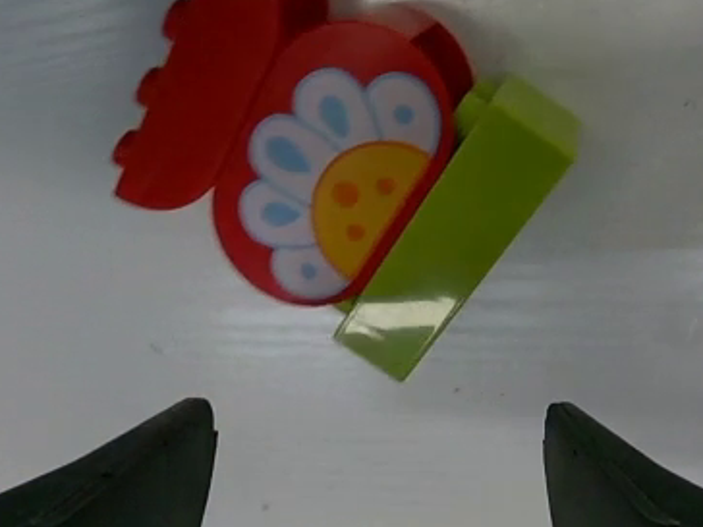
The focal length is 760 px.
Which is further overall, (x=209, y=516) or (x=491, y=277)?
(x=209, y=516)

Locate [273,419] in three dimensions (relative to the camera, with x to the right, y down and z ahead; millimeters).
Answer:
(-23, 46, 224)

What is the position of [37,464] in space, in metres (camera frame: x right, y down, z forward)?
(-0.107, 0.069, 0.261)

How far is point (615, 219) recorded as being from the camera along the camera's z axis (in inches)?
6.74

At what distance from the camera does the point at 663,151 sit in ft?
0.533

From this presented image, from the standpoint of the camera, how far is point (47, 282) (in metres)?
0.227

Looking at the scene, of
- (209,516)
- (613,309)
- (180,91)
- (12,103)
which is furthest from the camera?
(209,516)

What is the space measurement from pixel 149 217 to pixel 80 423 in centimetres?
8.2

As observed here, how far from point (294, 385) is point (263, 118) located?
0.295 feet

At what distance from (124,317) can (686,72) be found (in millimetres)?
161

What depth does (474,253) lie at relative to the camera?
0.493 feet

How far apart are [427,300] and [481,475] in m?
0.077

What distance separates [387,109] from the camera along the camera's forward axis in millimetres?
144

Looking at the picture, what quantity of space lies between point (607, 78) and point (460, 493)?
0.122 m

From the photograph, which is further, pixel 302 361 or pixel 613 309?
pixel 302 361

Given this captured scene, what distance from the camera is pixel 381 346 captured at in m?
0.166

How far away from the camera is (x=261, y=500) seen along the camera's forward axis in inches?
9.38

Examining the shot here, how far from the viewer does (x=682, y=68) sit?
155 millimetres

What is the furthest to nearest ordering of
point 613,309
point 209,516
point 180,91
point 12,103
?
1. point 209,516
2. point 12,103
3. point 613,309
4. point 180,91

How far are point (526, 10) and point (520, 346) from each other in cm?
8.0

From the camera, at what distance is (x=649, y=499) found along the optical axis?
0.090 metres

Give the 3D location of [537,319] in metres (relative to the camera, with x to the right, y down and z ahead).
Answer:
(0.047, 0.014, 0.187)
